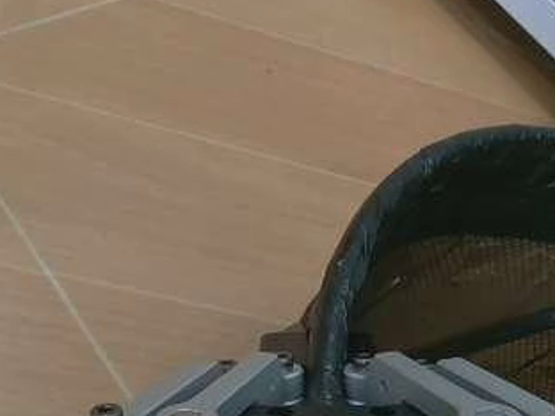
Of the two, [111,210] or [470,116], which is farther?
[470,116]

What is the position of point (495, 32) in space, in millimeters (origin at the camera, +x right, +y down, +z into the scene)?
(235, -189, 748)

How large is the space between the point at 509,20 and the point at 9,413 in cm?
63.4

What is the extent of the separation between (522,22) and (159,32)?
1.129 ft

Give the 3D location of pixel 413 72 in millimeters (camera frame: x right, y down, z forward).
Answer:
(132, -132, 674)

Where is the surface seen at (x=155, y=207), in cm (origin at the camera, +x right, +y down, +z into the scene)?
(-8.9, -0.1, 51.5)

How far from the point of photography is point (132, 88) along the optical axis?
56.2 cm

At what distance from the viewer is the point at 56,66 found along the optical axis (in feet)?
1.801

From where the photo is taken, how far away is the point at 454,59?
704 mm

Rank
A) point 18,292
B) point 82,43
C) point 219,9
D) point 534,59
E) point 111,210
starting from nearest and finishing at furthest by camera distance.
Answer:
point 18,292 → point 111,210 → point 82,43 → point 219,9 → point 534,59

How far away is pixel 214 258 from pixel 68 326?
11.2 centimetres

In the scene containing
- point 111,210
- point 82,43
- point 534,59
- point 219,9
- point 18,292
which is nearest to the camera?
point 18,292

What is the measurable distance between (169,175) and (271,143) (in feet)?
0.304

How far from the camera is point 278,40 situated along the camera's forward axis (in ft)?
2.094

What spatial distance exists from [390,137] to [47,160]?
292 mm

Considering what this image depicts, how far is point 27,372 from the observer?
43.3 centimetres

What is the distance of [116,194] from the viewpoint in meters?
0.510

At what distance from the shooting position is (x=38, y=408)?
42.4 centimetres

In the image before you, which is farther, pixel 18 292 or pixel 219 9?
pixel 219 9

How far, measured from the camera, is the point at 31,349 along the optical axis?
1.444ft

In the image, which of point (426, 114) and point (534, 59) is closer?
point (426, 114)

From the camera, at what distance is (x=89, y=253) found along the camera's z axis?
0.483 meters

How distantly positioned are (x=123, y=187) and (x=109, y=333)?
0.112 m
